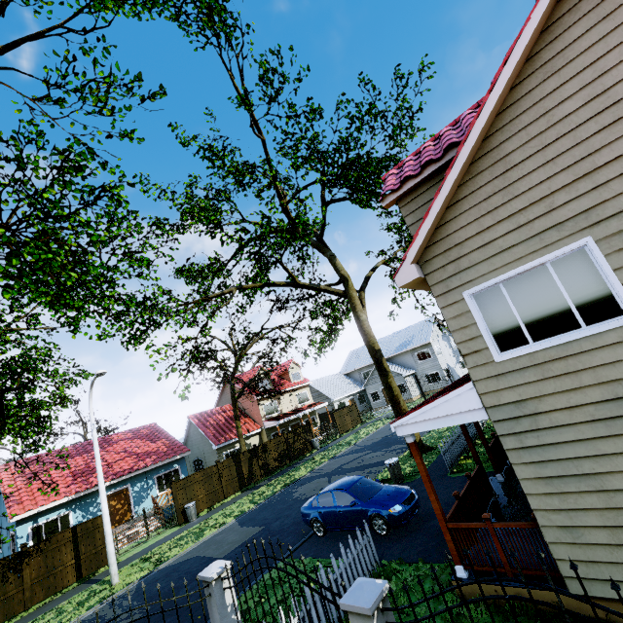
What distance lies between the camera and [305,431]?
29.3 m

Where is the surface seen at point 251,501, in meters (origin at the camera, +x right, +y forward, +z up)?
(-3.70, 19.23, -11.75)

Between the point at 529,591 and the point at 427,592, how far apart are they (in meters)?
5.47

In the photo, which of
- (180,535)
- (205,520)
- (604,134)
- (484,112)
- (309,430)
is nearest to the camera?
(604,134)

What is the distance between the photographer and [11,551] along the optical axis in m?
18.6

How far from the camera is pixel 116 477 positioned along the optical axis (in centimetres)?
2114

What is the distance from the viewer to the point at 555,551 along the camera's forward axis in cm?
511

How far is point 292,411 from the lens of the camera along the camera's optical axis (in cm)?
3366

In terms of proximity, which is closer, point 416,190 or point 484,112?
point 484,112

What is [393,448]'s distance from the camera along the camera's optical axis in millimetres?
20500

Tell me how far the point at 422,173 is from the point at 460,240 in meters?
1.85

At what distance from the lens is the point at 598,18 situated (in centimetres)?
470

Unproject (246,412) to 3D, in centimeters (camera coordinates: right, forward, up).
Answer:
(-679, 3269, -1057)

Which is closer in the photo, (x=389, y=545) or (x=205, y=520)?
(x=389, y=545)

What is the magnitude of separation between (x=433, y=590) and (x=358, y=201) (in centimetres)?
1783

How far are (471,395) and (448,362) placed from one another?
39.3m

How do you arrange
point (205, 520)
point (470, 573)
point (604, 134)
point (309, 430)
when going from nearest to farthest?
point (604, 134) → point (470, 573) → point (205, 520) → point (309, 430)

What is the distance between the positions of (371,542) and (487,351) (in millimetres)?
6091

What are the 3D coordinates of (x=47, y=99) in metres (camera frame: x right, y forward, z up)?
(-5.79, 6.83, 4.64)

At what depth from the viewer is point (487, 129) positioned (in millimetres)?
5637

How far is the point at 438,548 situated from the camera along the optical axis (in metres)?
8.01

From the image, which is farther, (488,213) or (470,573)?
(470,573)

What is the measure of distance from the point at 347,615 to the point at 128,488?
2113 centimetres
